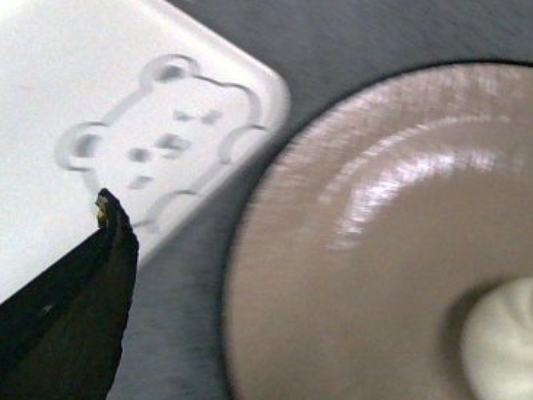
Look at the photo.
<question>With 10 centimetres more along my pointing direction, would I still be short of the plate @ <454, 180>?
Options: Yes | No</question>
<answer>Yes</answer>
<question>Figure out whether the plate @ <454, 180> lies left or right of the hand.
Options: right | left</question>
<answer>right</answer>
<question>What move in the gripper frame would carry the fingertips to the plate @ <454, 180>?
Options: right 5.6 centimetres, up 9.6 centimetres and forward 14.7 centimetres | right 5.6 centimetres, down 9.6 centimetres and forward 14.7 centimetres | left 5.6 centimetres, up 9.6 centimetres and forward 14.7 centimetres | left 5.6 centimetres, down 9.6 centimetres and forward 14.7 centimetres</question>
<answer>right 5.6 centimetres, down 9.6 centimetres and forward 14.7 centimetres</answer>
